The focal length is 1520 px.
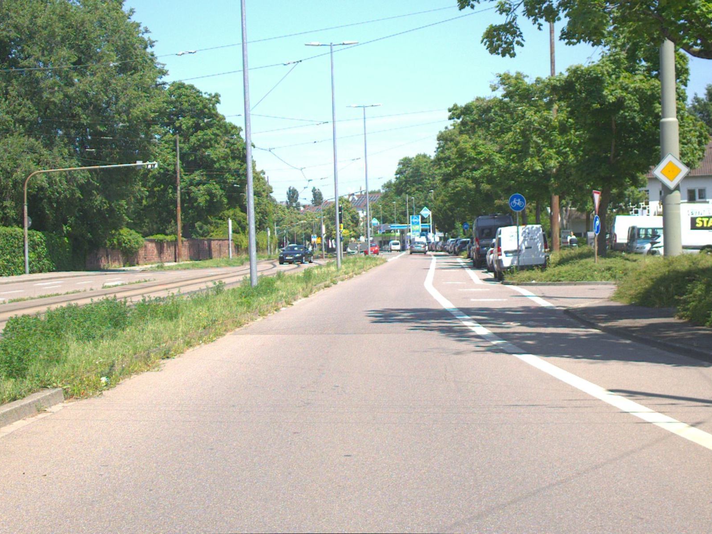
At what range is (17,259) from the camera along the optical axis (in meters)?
76.6

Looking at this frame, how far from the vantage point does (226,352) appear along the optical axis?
64.6 feet

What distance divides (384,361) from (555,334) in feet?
17.6

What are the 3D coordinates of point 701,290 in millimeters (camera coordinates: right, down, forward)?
(5746, 395, 25473)

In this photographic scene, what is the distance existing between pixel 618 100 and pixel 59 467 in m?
40.9

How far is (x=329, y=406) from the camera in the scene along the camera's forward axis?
1359 cm

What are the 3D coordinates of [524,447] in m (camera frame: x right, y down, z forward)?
(1.24, 1.32, 11.24)

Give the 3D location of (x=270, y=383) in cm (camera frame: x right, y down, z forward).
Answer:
(-88, 120, 1577)

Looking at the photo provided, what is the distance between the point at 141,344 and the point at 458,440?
796cm

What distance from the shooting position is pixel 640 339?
2193 cm

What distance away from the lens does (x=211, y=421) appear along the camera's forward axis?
1270cm

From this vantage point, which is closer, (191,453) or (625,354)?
(191,453)

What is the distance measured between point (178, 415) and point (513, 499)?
470 cm

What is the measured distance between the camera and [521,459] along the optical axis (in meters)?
10.6

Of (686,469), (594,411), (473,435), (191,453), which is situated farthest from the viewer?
(594,411)

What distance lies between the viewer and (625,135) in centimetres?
5002

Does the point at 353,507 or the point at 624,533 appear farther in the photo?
the point at 353,507

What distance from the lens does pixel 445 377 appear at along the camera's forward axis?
16.3m

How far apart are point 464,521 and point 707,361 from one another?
419 inches

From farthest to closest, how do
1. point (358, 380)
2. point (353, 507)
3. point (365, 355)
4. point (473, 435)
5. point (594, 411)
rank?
1. point (365, 355)
2. point (358, 380)
3. point (594, 411)
4. point (473, 435)
5. point (353, 507)

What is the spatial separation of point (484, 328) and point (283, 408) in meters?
11.2

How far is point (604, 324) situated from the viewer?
25.3 metres
